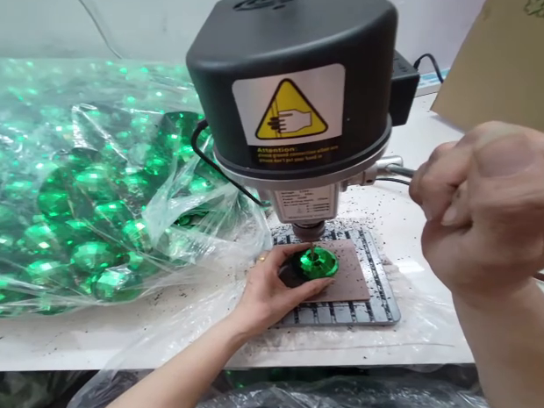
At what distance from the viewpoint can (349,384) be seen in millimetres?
354

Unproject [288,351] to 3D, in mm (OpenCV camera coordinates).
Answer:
(20, 235, 304)

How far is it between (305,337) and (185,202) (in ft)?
0.856

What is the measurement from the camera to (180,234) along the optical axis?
34.6 cm

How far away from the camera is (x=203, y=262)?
337mm

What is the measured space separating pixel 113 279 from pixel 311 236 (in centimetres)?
23.4

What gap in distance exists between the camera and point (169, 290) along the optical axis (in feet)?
1.297

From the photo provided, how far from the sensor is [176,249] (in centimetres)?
33.3

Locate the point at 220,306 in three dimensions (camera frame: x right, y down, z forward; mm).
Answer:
(-72, 192, 359)

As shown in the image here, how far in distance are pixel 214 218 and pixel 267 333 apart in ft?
0.770

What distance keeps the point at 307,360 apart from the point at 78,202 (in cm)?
40.7

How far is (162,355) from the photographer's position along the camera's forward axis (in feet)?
1.055

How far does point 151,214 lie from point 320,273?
21.9 cm

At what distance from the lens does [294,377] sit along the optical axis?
629 mm

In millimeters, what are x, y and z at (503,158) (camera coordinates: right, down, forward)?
(69, -17, 92)

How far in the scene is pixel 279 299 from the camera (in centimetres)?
28.6

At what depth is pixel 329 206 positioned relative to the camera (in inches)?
7.71
